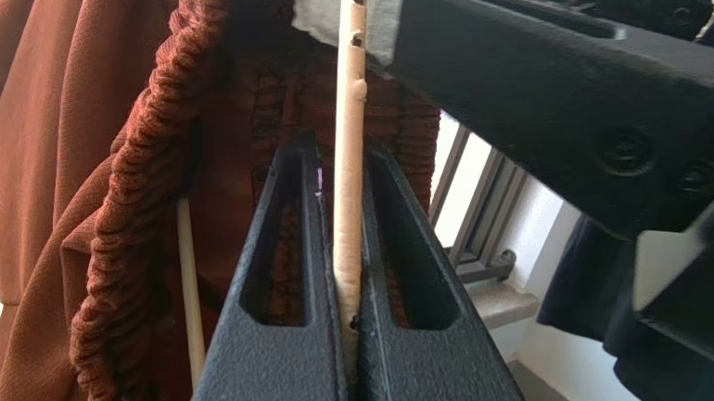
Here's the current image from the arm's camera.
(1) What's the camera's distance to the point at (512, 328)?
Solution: From where the picture was taken, the point at (512, 328) is about 1538 mm away.
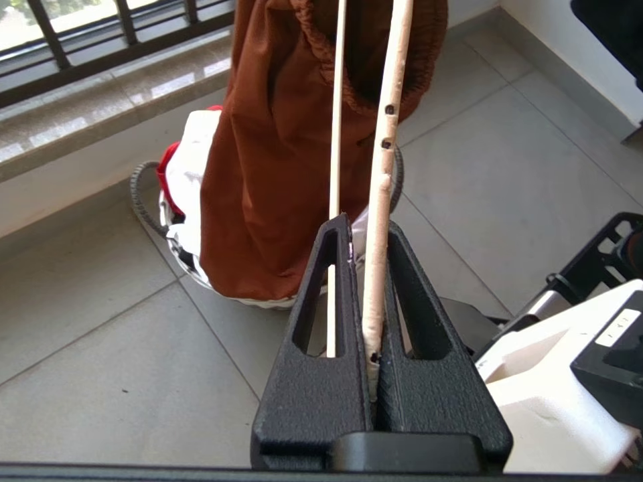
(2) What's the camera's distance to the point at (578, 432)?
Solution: From where the picture was taken, the point at (578, 432) is about 277 mm away.
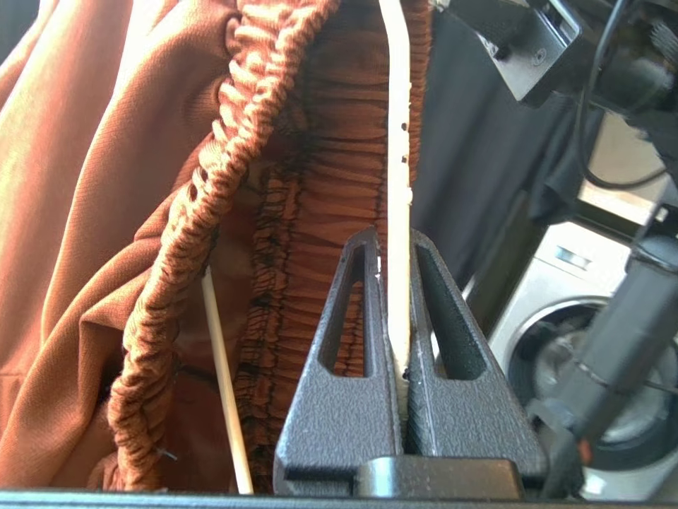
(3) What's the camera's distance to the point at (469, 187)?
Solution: From where the picture was taken, the point at (469, 187) is about 705 mm away.
